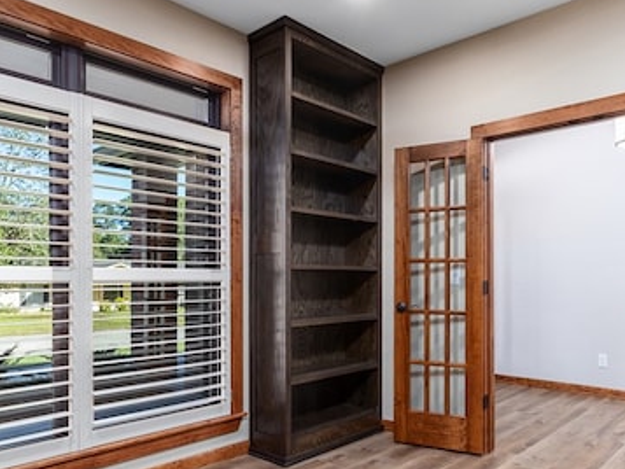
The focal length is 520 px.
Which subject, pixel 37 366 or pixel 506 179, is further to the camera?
pixel 506 179

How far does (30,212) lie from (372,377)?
101 inches

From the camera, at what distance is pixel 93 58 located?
3.09 meters

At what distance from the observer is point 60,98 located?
9.28 feet

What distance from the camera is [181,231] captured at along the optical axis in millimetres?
3336

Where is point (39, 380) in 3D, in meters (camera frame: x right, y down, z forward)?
(-1.35, 0.74, 2.66)

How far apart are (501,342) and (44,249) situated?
474 cm

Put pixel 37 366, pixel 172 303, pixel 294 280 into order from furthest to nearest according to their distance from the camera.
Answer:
pixel 294 280, pixel 172 303, pixel 37 366

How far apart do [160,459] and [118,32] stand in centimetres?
244

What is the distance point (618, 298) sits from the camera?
4.79m

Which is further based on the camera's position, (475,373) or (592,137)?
(592,137)

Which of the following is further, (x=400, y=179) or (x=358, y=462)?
(x=400, y=179)

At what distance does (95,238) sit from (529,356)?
453cm

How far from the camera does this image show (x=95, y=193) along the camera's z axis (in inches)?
115

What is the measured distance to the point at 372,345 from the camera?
400cm

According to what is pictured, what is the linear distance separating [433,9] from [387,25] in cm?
34

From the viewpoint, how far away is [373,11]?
11.0 ft

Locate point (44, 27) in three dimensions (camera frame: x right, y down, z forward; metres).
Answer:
(-1.30, -1.00, 2.81)

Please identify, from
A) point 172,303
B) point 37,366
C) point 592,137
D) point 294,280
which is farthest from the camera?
point 592,137

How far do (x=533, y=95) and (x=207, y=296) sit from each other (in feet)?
8.01

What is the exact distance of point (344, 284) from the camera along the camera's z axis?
4.13m

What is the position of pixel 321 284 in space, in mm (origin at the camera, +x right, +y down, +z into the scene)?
(79, 395, 3964)

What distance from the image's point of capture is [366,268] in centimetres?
389
